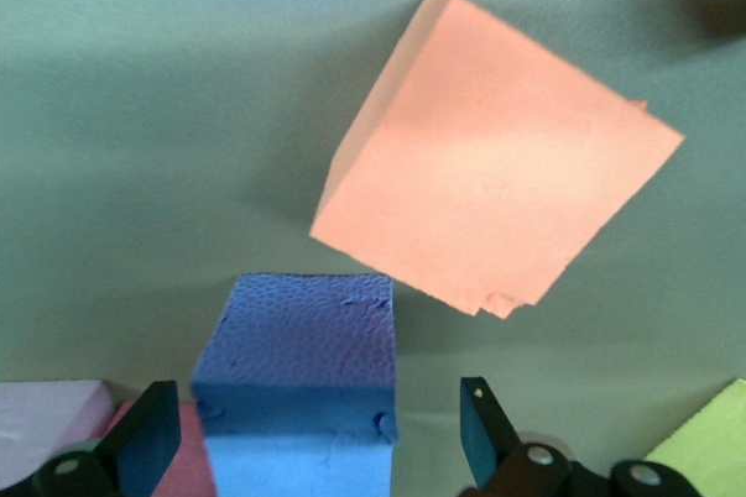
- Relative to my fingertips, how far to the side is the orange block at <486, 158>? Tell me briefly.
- 1.6 inches right, more or less.
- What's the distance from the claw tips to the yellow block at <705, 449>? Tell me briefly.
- Estimated at 6.5 inches.
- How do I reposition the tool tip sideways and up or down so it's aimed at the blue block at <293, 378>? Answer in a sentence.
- Move the gripper 0.2 inches left and 0.6 inches up.
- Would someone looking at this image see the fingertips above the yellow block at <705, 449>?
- Yes.
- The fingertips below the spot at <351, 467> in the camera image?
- No.
